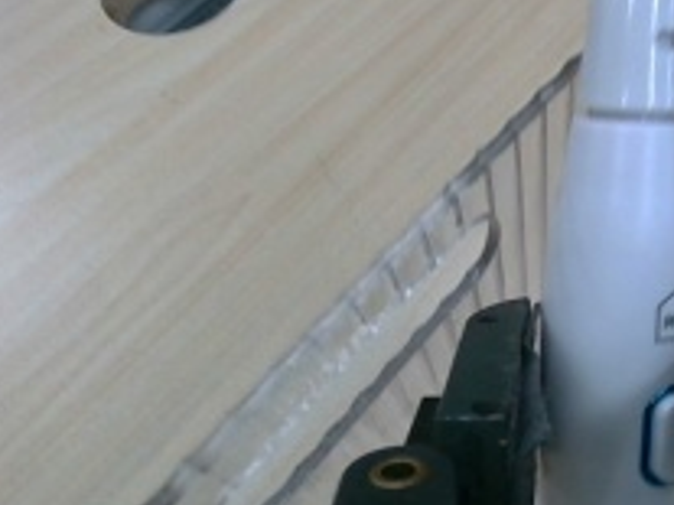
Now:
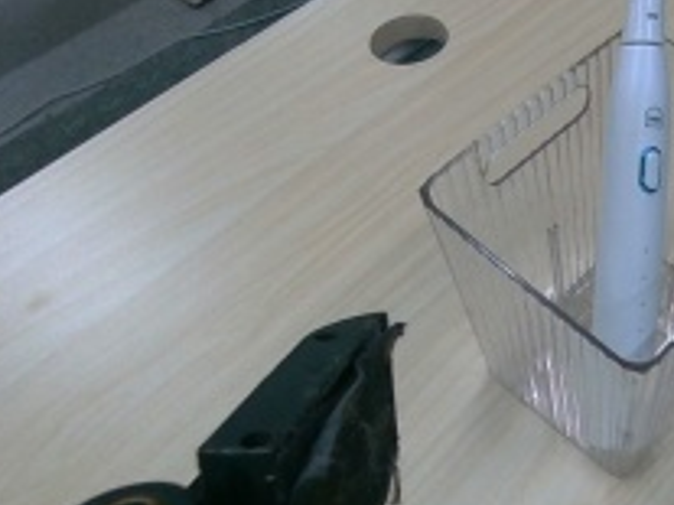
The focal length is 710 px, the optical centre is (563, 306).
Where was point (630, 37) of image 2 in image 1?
[608, 102]
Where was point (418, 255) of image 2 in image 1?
[193, 435]
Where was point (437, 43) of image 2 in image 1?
out of view
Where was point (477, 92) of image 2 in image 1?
[294, 87]
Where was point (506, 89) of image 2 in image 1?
[345, 80]
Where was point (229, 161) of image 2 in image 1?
out of view
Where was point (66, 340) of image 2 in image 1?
out of view
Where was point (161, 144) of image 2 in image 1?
out of view
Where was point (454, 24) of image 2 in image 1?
out of view
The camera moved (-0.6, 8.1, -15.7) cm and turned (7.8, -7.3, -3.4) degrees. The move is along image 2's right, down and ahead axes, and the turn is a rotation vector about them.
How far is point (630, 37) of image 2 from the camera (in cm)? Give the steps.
Same point in image 1: (608, 102)
Lens distortion: small
Without the rotation = (608, 102) rotated by (-7.8, 7.3, 3.4) degrees = (707, 206)
Disparity in y = 206 - 37 = 169 px
Pixels from centre = 206 - 306 = -100 px
Depth = (focal length * move down - pixels from centre * move ahead) / disparity = (710 * 8.1 - (-100) * (-15.7)) / 169 = (5751 - 1570) / 169 = 4181 / 169 = 24.7 cm
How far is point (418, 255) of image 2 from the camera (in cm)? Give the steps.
Same point in image 1: (193, 435)
Lens distortion: small
Without the rotation = (193, 435) rotated by (-7.8, 7.3, 3.4) degrees = (282, 508)
Disparity in y = 508 - 255 = 253 px
Pixels from centre = 508 - 306 = 202 px
Depth = (focal length * move down - pixels from centre * move ahead) / disparity = (710 * 8.1 - 202 * (-15.7)) / 253 = (5751 - (-3171.4)) / 253 = 8922.4 / 253 = 35.3 cm
